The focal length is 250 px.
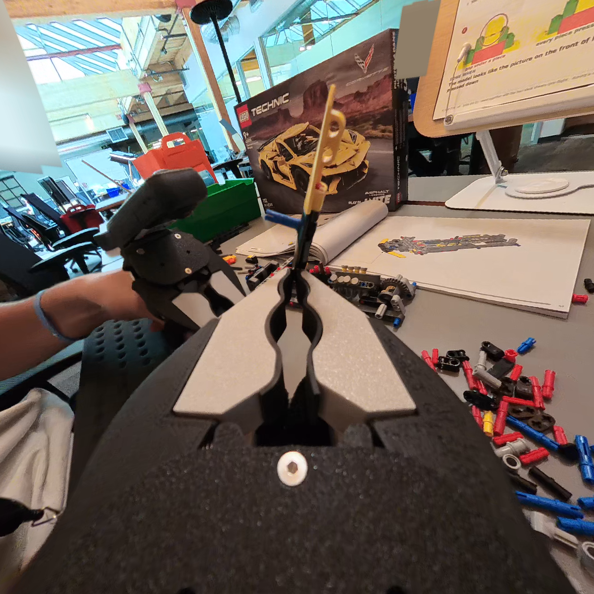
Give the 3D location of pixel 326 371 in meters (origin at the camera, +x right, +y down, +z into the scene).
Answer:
(0.009, 0.022, 0.075)

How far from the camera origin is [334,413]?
6.9 centimetres

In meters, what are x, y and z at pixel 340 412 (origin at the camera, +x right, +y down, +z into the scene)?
(0.012, 0.031, 0.067)

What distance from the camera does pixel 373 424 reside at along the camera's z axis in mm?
62

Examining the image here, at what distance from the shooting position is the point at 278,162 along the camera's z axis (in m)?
0.60

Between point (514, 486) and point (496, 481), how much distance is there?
5.05 inches

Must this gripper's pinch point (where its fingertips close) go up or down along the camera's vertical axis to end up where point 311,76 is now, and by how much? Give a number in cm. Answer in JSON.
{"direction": "up", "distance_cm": 38.6}

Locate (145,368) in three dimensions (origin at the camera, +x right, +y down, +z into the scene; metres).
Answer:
(-0.164, 0.077, 0.270)

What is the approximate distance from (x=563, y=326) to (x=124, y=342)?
17.96 inches

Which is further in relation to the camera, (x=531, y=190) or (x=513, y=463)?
(x=531, y=190)

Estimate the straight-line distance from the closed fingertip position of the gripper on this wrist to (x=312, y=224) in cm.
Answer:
4.7

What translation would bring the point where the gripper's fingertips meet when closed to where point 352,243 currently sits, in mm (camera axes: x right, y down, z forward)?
(94, -75, 266)

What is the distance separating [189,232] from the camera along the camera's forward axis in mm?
631

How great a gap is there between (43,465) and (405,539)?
326 millimetres

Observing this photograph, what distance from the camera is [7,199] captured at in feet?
14.41

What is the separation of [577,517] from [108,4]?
6.32 metres

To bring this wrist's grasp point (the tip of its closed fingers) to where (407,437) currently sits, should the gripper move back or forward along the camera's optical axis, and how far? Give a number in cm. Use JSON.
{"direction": "back", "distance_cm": 9.4}

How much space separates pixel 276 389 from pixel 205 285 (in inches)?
8.31

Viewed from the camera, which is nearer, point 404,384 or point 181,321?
point 404,384

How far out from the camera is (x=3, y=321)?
27.9cm

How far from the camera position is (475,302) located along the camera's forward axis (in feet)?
0.82

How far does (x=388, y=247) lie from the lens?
14.72 inches

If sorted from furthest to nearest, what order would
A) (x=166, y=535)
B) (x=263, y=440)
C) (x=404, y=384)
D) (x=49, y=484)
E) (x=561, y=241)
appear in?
(x=561, y=241)
(x=49, y=484)
(x=263, y=440)
(x=404, y=384)
(x=166, y=535)

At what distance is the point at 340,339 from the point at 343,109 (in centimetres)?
50.9

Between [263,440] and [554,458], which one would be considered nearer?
[554,458]

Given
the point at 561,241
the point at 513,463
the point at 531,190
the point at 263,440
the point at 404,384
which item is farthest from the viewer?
the point at 531,190

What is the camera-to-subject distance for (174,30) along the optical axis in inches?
190.14
